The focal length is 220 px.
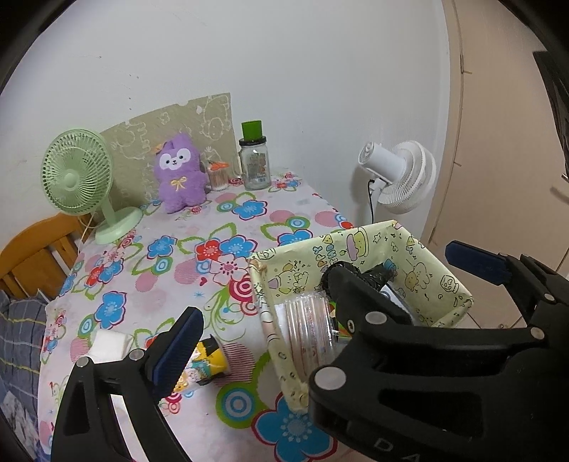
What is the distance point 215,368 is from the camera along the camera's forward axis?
0.201 m

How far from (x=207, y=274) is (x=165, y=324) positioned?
0.111m

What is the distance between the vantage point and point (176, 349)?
81mm

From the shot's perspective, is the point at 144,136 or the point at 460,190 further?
the point at 460,190

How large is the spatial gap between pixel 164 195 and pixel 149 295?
0.990ft

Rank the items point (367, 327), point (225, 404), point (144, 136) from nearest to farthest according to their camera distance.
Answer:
point (367, 327)
point (225, 404)
point (144, 136)

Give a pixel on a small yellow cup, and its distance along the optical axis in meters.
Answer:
(204, 362), 0.204 meters

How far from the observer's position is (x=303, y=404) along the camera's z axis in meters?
0.112

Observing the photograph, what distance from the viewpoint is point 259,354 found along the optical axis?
0.235 meters

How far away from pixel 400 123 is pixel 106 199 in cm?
110.3

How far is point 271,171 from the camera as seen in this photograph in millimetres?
686

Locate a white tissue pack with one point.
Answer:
(108,343)

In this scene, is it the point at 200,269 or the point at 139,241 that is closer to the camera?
the point at 200,269

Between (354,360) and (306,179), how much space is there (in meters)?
0.769

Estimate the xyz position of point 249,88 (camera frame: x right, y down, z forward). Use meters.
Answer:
(-0.111, -0.474, 0.516)

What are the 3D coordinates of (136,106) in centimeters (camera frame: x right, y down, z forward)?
(-43.0, -40.8, 41.4)

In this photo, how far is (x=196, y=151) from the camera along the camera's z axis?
526 mm

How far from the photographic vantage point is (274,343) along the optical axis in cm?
14.9

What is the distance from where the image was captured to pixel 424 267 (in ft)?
0.710
